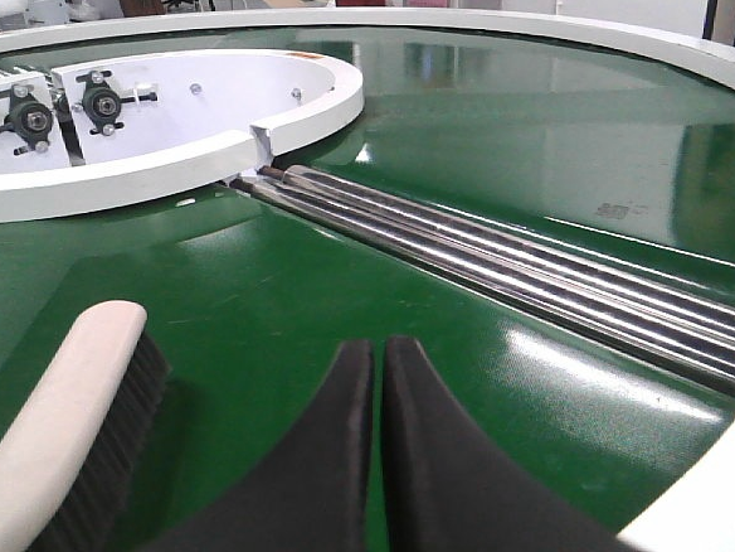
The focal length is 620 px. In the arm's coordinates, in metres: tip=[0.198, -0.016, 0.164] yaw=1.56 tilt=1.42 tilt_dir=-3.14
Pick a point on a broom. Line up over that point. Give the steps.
Broom: pixel (62, 412)
Spot straight below the gripper: below the picture
Offset right in the picture: about -0.134 m
Offset up in the picture: about 0.101 m
Picture right, in the arm's axes = (cos(yaw), sin(yaw)) = (cos(1.56), sin(1.56)) = (0.011, 1.000)
Picture up, in the arm's axes = (-sin(yaw), cos(yaw)) = (-1.000, 0.011)
Move = offset right * picture right + offset up * picture up = -0.134 * (0.011, 1.000) + 0.101 * (-1.000, 0.011) = (-0.102, -0.133) m
Target = tip + move = (0.198, -0.016) + (-0.102, -0.133) = (0.096, -0.149) m
Distance to move = sqrt((-0.102)^2 + (-0.133)^2) = 0.168 m
Already lined up (within 0.02 m)? 0.168 >= 0.02, so no
